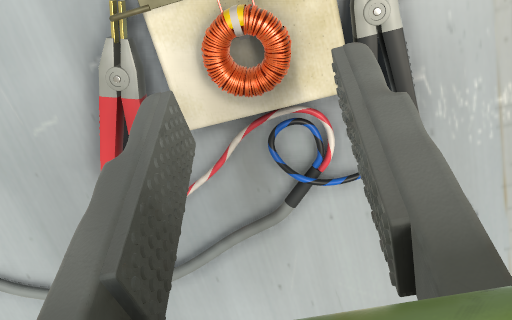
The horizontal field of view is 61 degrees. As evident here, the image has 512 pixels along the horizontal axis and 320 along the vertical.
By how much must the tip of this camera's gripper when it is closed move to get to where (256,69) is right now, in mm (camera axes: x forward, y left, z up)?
(31, 1, 12)

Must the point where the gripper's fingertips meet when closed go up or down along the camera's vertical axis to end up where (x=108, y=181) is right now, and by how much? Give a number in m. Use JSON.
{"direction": "down", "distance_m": 0.030}

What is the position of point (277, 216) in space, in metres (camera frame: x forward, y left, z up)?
(0.228, -0.011, -0.030)

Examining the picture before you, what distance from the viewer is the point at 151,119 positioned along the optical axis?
0.398ft

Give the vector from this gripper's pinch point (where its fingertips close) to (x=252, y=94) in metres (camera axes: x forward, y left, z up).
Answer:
(0.033, 0.002, 0.002)

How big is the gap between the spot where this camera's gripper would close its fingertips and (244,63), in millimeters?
49

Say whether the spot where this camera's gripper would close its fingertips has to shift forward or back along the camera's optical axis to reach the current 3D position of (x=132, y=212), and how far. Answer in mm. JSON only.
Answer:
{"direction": "back", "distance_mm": 52}

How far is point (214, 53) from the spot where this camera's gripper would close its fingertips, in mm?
34

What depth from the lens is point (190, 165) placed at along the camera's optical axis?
135 millimetres

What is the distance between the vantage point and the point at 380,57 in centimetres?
19.8

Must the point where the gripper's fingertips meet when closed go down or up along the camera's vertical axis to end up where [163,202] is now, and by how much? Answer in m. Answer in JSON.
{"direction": "down", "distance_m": 0.036}

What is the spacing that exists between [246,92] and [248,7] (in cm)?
3.2

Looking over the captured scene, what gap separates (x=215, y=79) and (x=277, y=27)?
0.104 ft

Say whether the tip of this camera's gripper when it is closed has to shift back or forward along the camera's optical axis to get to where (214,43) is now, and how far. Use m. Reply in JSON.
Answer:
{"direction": "forward", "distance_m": 0.023}

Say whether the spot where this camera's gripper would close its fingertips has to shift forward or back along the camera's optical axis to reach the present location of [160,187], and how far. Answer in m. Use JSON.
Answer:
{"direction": "back", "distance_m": 0.036}

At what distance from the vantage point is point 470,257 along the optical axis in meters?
0.06

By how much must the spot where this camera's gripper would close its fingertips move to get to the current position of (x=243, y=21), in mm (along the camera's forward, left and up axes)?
(19, 5, 27)

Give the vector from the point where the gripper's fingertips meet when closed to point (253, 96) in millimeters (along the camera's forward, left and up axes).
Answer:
(51, 2, 4)

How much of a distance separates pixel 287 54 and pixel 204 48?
33 mm

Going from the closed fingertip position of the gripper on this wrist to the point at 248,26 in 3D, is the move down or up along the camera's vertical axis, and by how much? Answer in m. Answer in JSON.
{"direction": "up", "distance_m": 0.026}
